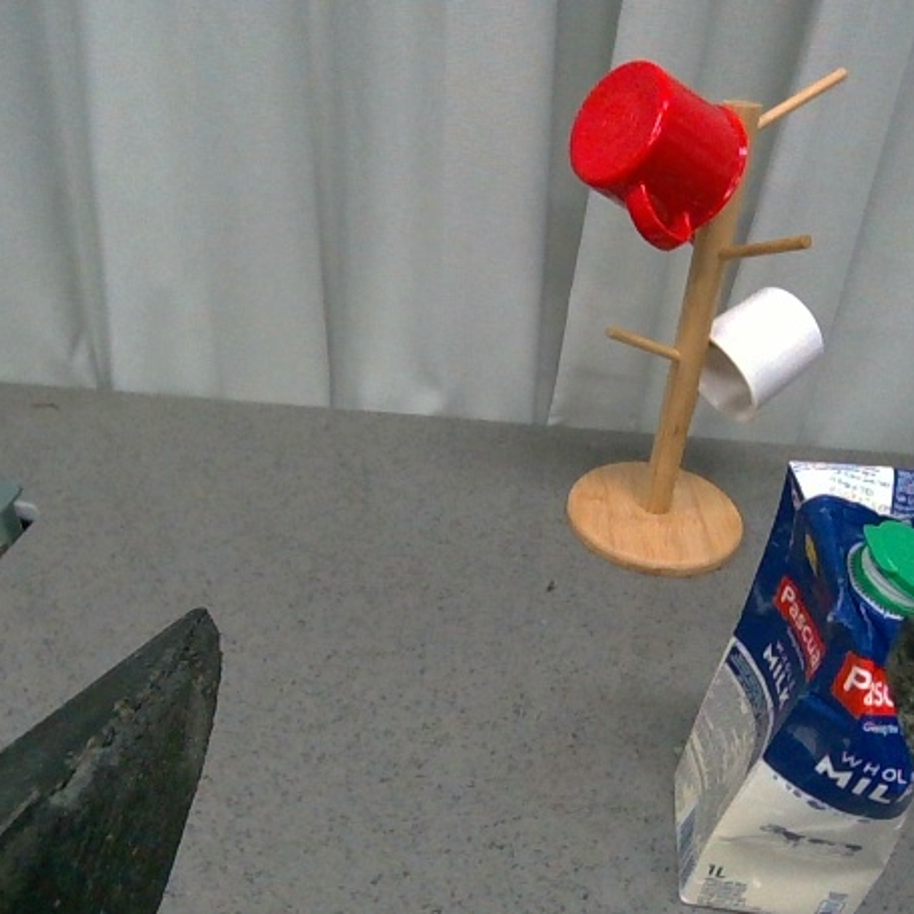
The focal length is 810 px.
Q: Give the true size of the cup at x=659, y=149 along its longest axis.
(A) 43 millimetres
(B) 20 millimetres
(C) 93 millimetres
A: C
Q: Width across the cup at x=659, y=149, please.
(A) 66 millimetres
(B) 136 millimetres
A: A
